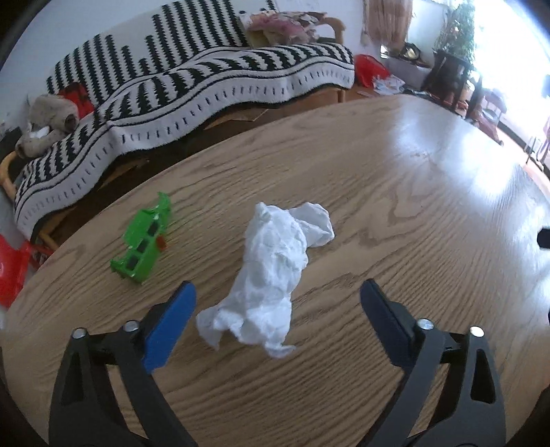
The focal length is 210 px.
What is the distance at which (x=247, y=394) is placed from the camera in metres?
0.095

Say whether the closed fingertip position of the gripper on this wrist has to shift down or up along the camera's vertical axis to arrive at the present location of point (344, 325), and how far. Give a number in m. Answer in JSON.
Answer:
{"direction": "down", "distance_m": 0.030}

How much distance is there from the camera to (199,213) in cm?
18.5

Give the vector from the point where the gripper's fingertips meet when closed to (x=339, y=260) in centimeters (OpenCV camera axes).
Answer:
(4.6, -0.8, 1.5)

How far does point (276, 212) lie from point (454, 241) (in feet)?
0.539

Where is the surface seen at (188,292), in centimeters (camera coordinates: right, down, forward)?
(-4.5, 3.6, 9.8)

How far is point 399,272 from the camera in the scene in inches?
5.28

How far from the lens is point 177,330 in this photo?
82mm

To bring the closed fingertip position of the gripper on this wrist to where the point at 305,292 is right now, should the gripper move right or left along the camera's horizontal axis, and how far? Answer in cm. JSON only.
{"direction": "right", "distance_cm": 2.0}

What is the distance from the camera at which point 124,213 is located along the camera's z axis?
0.644 feet

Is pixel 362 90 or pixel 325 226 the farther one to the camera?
pixel 362 90

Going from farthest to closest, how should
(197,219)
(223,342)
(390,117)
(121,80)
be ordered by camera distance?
(121,80) > (390,117) > (197,219) > (223,342)

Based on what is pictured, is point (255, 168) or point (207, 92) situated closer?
point (255, 168)

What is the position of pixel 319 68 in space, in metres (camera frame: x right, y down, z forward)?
(0.179, -0.633, 0.688)

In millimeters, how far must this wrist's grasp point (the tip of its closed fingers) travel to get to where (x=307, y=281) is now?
24

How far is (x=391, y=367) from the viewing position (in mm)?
95

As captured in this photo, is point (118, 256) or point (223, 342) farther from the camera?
point (118, 256)

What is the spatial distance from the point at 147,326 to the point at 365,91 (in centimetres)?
214.0

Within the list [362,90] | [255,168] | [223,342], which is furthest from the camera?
[362,90]

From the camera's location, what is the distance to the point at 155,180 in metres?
0.224

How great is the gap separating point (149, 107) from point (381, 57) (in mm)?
2496

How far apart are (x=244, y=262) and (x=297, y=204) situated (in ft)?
0.271

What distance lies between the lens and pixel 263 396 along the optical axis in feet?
0.308

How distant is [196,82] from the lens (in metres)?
0.532

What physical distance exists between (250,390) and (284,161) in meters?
0.208

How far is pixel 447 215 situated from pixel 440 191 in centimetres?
3.4

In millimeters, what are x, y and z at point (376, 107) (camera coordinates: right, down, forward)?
(181, -208, 308)
